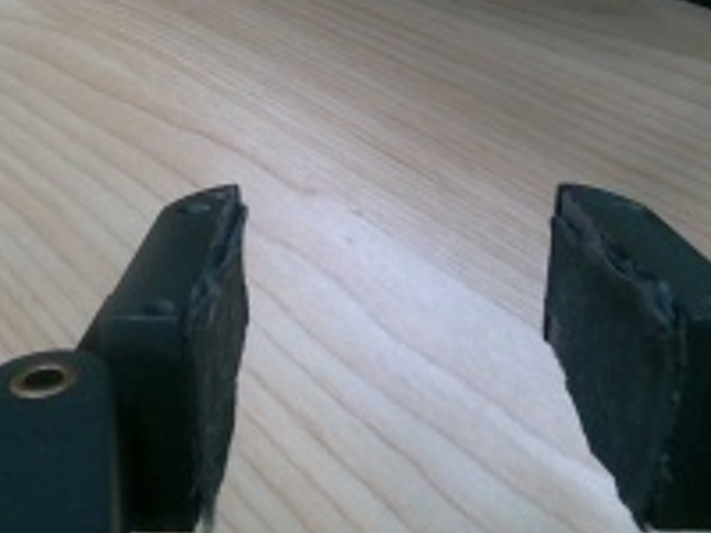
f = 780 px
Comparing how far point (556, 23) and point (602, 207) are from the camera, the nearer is point (602, 207).
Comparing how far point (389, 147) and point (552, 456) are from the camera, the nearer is point (552, 456).
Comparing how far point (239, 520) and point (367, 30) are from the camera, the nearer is point (239, 520).
